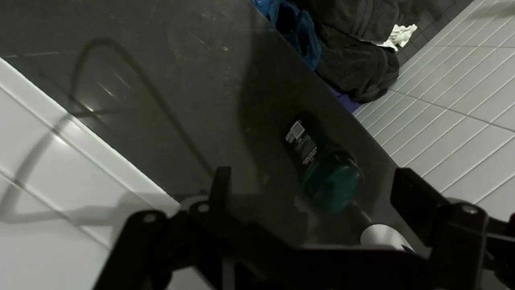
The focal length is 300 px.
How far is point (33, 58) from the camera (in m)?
0.292
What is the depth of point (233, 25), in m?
0.287
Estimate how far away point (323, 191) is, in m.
0.199
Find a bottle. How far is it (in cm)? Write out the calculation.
Pixel: (330, 173)
Endpoints: (300, 182), (338, 144)
Size in pixels = √((338 - 300)² + (182 - 144)²) = 54 px
Actual size ≈ 3.9 cm
Distance = focal length × actual size / size in pixels = 300 × 3.9 / 54 = 21.7 cm
